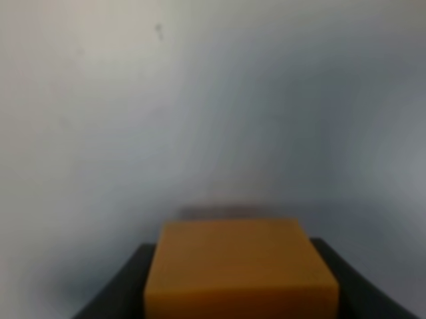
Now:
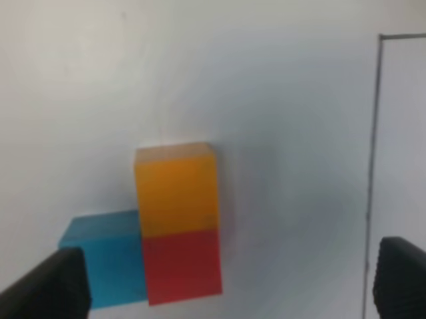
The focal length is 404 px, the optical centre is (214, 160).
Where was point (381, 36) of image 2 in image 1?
out of view
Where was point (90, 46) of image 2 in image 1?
[124, 89]
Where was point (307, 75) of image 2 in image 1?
out of view
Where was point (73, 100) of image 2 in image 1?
[94, 174]
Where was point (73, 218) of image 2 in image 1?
out of view
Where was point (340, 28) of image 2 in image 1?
out of view
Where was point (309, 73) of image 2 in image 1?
out of view
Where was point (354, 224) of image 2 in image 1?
out of view
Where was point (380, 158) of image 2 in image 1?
out of view
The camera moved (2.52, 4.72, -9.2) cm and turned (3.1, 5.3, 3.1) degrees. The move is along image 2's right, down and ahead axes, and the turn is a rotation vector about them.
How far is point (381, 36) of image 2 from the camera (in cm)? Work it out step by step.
In image 1: out of view, so can't triangulate
Estimated depth ~ 24.4 cm
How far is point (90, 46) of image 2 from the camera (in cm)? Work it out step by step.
In image 1: (124, 89)
Lens distortion: small
Without the rotation = (124, 89) rotated by (-3.1, -5.3, -3.1) degrees = (81, 116)
Parallax in y = 116 - 46 = 70 px
Pixels from centre = 116 - 160 = -44 px
Depth = (focal length * move down - pixels from centre * move ahead) / parallax = (404 * 4.72 - (-44) * (-9.2)) / 70 = (1906.88 - 404.8) / 70 = 1502.08 / 70 = 21.5 cm
